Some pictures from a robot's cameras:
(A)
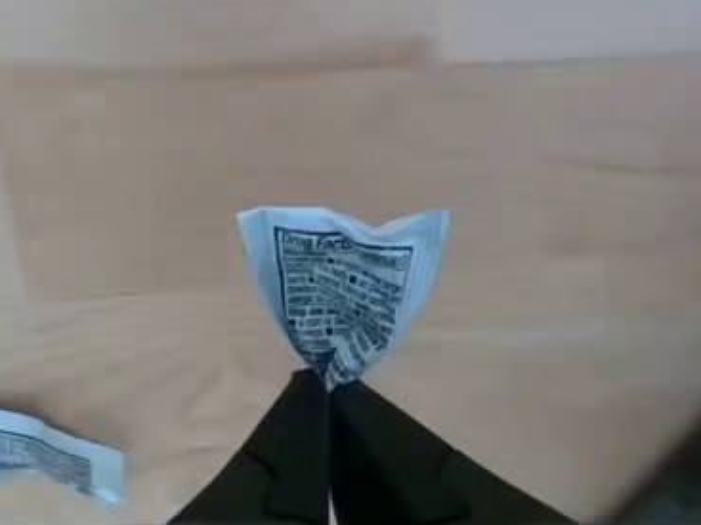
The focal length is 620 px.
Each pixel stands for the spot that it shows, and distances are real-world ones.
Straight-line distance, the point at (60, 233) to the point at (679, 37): 140 mm.
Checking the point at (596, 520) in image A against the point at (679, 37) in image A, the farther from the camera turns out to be the point at (596, 520) in image A.
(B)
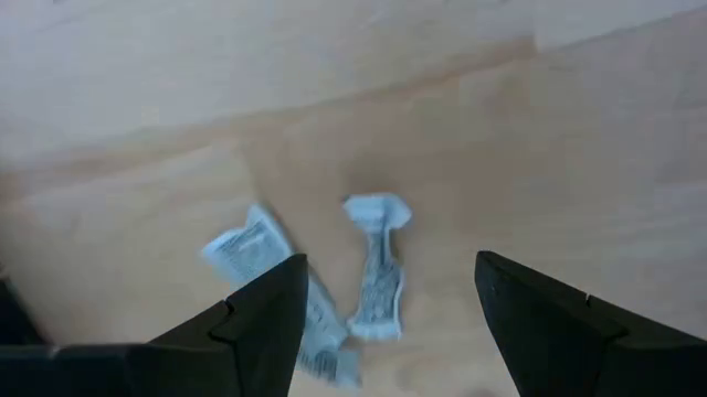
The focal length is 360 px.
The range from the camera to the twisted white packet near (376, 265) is 125 mm.
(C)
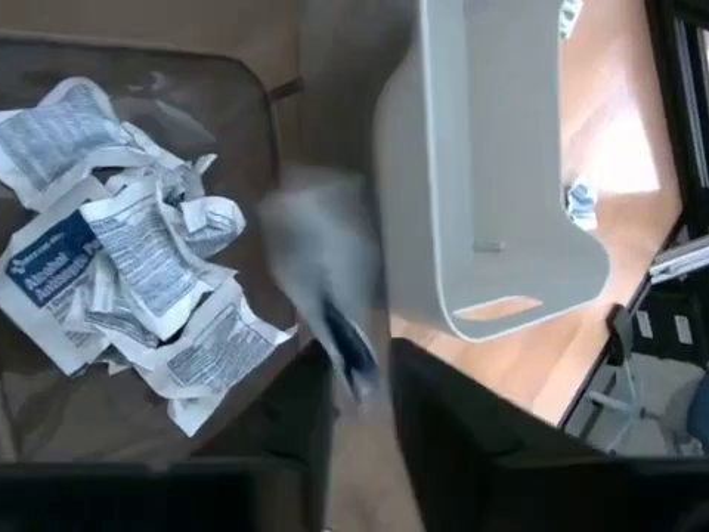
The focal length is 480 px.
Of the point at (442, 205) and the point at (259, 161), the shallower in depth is the point at (259, 161).
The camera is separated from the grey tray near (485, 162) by 296 mm.
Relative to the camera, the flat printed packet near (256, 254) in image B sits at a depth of 131 mm.
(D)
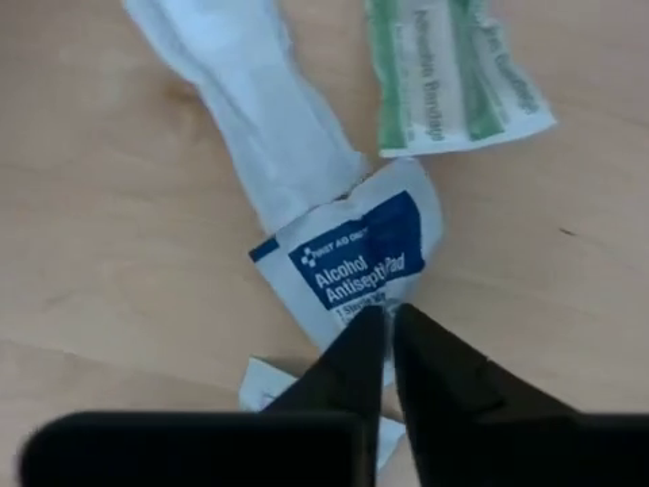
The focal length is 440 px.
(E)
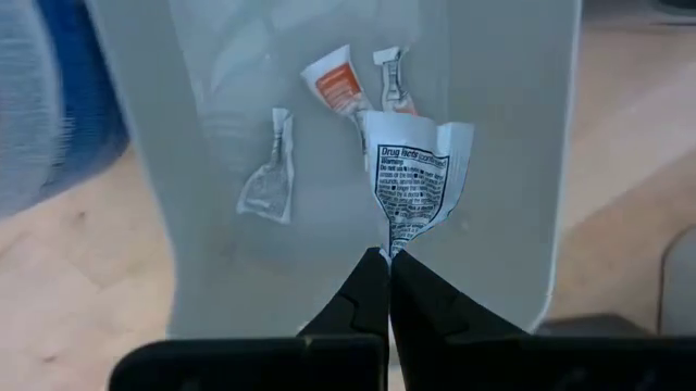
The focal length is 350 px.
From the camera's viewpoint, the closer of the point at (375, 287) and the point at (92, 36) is the point at (375, 287).
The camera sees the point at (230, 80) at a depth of 159 mm.
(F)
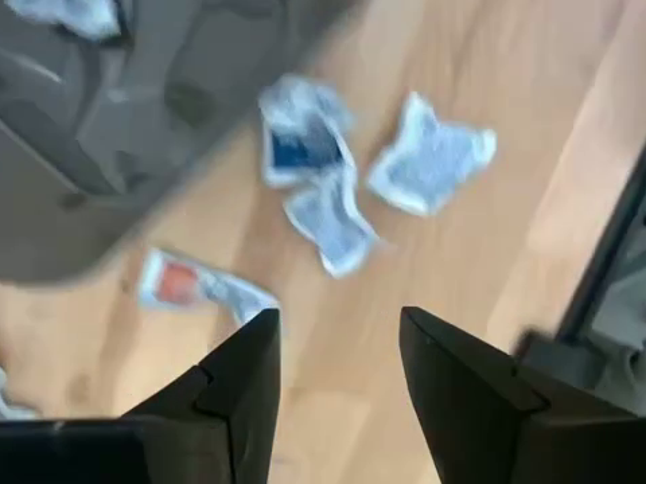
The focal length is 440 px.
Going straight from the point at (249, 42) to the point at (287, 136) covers 41 mm.
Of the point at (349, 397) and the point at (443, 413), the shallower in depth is the point at (443, 413).
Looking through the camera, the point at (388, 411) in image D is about 120 mm away.
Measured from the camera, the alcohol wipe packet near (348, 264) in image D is 103 mm away.
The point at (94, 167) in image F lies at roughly 178 mm from the camera.
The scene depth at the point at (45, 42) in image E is 97 mm.
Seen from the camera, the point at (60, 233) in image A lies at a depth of 127 mm.
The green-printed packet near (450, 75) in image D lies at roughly 88 mm from the camera.
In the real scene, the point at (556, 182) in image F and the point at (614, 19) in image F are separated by 78 mm, point to point.
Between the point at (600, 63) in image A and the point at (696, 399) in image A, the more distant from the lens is the point at (696, 399) in image A.
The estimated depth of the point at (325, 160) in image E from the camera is 174 mm.
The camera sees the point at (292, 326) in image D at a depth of 115 mm.
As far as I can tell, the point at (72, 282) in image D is 115 mm from the camera.
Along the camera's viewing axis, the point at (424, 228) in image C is 166 mm out.
